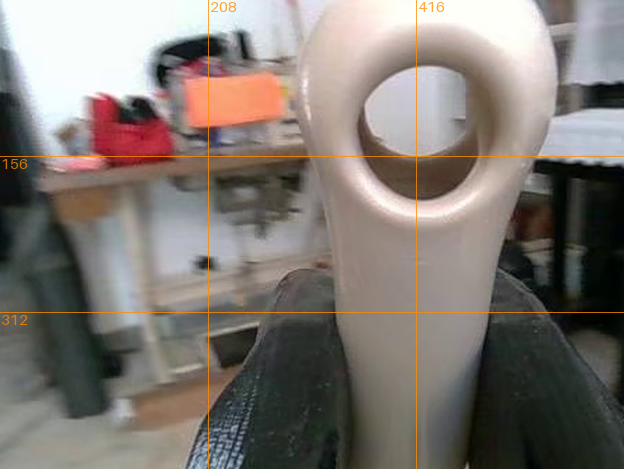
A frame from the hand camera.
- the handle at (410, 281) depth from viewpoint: 6 cm
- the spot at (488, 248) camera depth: 7 cm
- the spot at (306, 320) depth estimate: 7 cm
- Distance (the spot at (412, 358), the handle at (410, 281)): 1 cm
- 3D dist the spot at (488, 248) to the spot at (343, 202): 2 cm
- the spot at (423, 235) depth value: 6 cm
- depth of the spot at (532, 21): 6 cm
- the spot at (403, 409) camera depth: 7 cm
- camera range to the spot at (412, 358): 7 cm
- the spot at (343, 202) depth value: 6 cm
